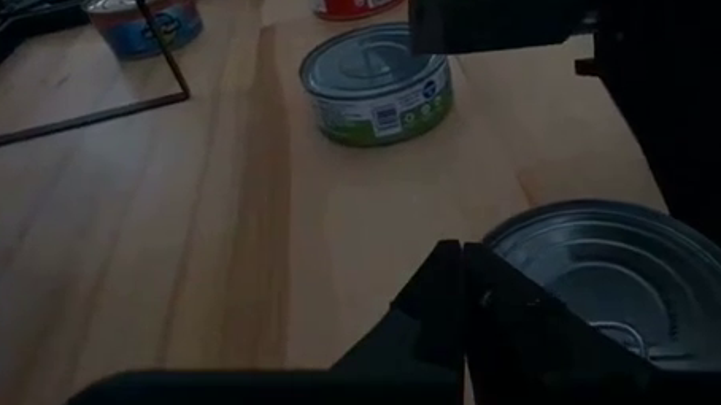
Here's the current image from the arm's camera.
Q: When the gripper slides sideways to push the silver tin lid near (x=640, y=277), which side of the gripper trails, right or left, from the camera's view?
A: Left
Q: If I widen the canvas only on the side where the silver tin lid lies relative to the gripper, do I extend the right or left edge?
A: Right
